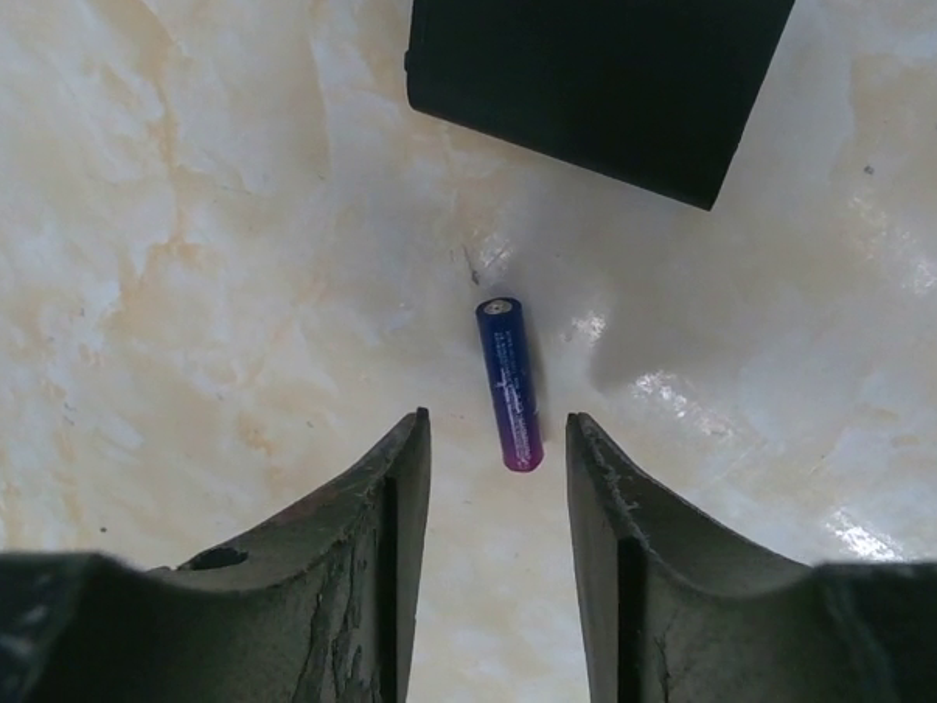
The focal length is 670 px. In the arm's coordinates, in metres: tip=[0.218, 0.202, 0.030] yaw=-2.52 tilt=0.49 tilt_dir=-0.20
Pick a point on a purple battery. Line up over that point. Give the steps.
Purple battery: pixel (510, 381)
Going straight down, the gripper lands at: (513, 402)
Gap right in the picture ≈ -0.001 m
Gap up in the picture ≈ 0.006 m
Picture right, in the arm's axes = (cos(yaw), sin(yaw)) = (cos(-2.52), sin(-2.52)) = (-0.813, -0.582)
Picture up, in the arm's axes = (-sin(yaw), cos(yaw)) = (0.582, -0.813)
Move = gap right * picture right + gap up * picture up = -0.001 * (-0.813, -0.582) + 0.006 * (0.582, -0.813) = (0.004, -0.004) m
Target = tip + move = (0.218, 0.202) + (0.004, -0.004) = (0.222, 0.198) m
Distance to move = sqrt(0.004^2 + (-0.004)^2) = 0.006 m
Lined up before moving (within 0.02 m)? 0.006 < 0.02, so yes
